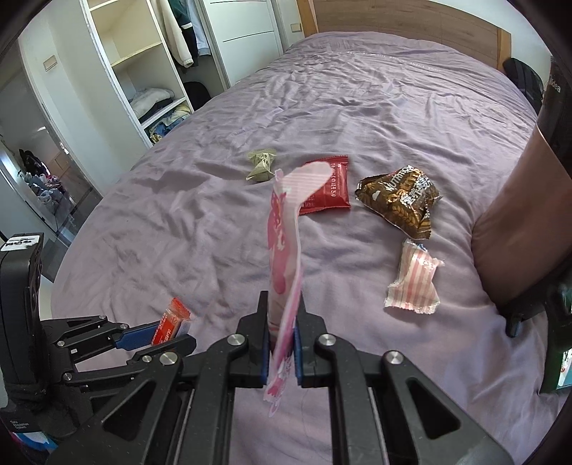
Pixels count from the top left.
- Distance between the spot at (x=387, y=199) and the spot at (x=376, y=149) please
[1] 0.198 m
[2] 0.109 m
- 2
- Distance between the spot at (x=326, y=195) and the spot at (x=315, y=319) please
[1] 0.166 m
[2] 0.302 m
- 1
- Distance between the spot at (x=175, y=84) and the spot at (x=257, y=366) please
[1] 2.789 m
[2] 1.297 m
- 2
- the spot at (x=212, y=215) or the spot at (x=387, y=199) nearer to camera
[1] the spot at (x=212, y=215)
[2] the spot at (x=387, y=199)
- 2
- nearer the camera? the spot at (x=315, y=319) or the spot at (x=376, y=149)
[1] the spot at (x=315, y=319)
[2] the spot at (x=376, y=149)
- 1
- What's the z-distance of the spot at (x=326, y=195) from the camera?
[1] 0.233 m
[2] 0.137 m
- 1
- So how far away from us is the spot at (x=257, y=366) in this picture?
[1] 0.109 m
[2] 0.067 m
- 2
